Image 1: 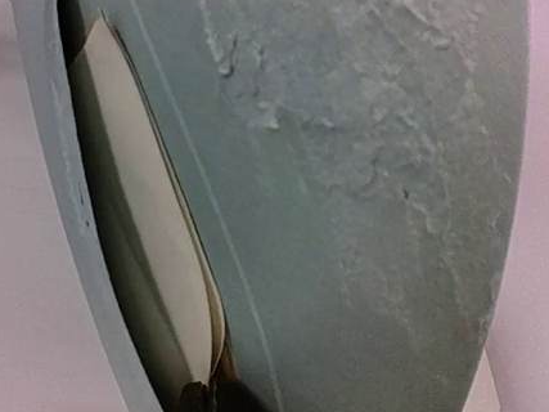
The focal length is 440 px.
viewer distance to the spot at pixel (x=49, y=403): 24.4 cm
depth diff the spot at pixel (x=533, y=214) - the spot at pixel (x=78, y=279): 19.8 cm
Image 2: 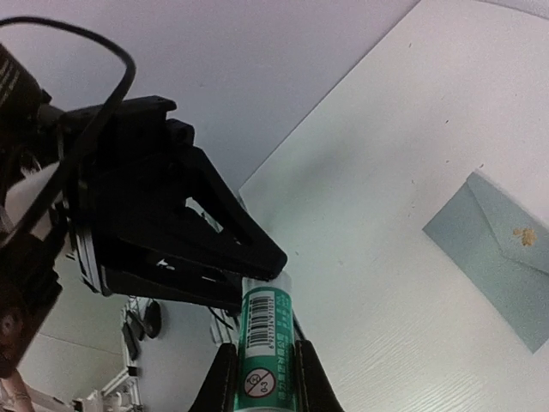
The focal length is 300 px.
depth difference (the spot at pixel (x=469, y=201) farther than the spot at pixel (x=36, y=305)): 24.2 cm
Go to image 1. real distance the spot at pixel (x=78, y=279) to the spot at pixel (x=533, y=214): 52.1 cm
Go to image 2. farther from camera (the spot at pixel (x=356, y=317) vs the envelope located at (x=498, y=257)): the spot at pixel (x=356, y=317)
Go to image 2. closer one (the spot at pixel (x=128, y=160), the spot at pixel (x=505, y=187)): the spot at pixel (x=128, y=160)
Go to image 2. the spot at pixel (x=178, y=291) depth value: 12.2 cm
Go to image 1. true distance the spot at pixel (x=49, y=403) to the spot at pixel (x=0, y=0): 48.1 cm
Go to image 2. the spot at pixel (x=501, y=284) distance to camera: 25.9 cm
